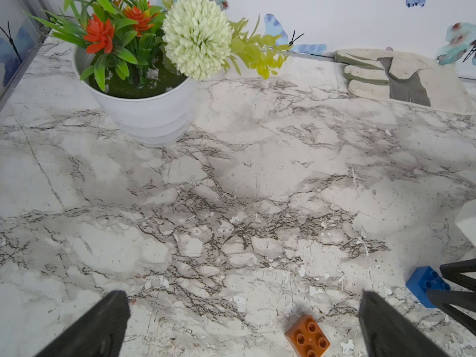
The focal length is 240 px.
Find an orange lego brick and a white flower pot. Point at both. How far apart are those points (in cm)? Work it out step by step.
Orange lego brick: pixel (305, 336), depth ≈ 24.4 cm
White flower pot: pixel (155, 119), depth ≈ 25.7 cm
Difference in the image plane ≈ 26.4 cm
Depth difference = 25.7 − 24.4 = 1.3 cm
Total distance = √(difference in the image plane² + depth difference²) = √(26.4² + 1.3²) = 26.4 cm
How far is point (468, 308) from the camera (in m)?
0.215
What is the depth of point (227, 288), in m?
0.271
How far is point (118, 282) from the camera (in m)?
0.262
